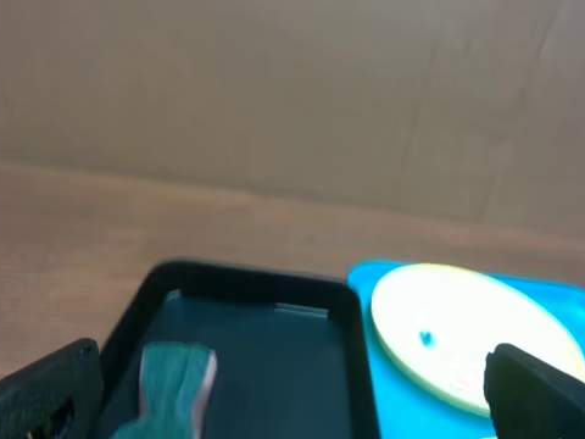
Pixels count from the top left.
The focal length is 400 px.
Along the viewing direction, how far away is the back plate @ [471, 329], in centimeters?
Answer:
About 38.5 centimeters from the camera.
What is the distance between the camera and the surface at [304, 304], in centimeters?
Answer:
Approximately 37.8 centimeters.
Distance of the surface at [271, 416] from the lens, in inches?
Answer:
That's 11.0 inches.
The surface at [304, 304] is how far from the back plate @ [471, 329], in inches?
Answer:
Just about 6.6 inches.
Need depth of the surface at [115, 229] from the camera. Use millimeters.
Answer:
That's 478 millimeters.
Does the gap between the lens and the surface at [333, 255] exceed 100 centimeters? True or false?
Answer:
false
